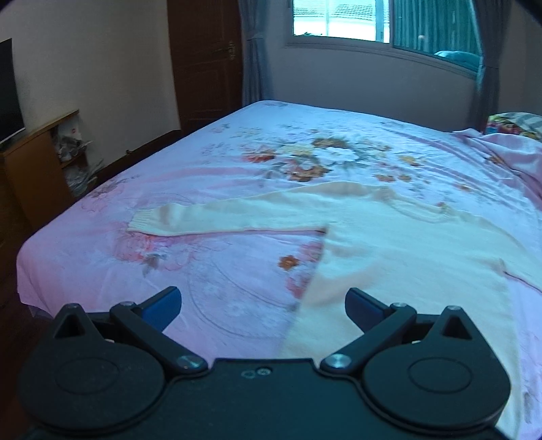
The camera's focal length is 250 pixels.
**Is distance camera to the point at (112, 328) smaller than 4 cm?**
No.

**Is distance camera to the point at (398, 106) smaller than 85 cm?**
No.

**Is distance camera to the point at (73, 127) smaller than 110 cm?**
No.

